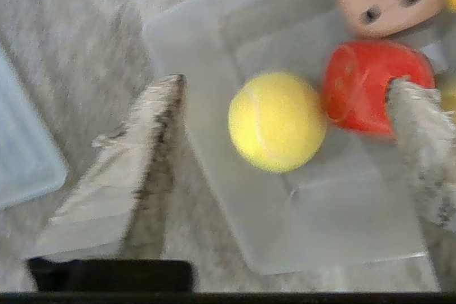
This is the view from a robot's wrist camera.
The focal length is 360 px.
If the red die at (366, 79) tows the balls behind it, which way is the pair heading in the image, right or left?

right

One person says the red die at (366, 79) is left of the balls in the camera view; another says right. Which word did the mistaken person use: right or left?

left

